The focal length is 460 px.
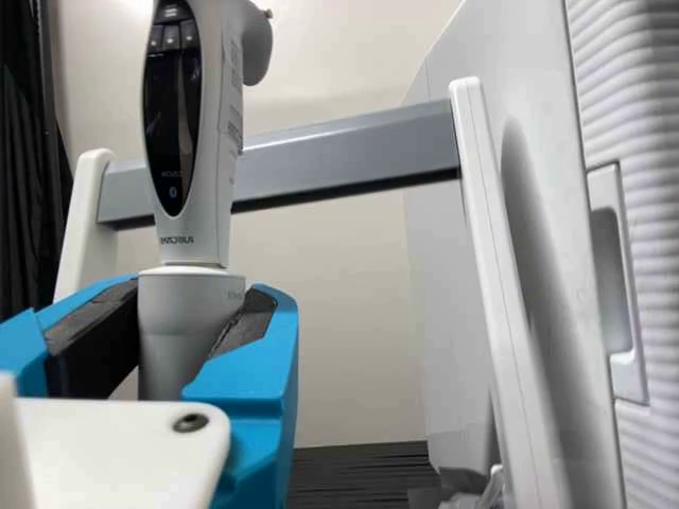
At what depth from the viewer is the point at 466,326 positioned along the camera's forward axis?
0.41 m

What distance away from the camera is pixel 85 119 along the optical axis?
112.2 centimetres

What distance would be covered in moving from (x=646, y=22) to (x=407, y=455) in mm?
635

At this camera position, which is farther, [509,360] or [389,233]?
[389,233]

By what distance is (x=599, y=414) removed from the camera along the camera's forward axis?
0.24 meters

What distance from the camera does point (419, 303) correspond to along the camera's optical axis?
56.6 centimetres

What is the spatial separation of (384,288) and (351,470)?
0.38 m

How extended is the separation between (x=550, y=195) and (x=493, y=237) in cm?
4.5

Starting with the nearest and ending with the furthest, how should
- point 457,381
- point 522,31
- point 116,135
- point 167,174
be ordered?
point 167,174 → point 522,31 → point 457,381 → point 116,135

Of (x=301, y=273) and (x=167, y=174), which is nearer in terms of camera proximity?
(x=167, y=174)

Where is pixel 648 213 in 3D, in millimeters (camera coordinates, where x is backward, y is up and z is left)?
(-203, 18, -134)

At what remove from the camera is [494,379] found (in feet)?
0.77

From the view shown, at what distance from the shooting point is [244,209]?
0.31 m

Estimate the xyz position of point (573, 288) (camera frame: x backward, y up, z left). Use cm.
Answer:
(-25.1, -1.8, -12.6)

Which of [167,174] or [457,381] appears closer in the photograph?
[167,174]

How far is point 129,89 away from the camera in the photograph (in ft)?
3.60

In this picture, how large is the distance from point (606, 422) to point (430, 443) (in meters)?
0.37

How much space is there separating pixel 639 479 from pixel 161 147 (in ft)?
0.81

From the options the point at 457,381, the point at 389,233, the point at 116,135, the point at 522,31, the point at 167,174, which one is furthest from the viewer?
the point at 116,135

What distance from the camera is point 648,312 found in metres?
0.20

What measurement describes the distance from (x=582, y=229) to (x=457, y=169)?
0.255ft

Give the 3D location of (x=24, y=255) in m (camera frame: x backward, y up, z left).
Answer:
(-1.120, 0.001, 0.750)

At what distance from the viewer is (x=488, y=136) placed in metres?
0.27
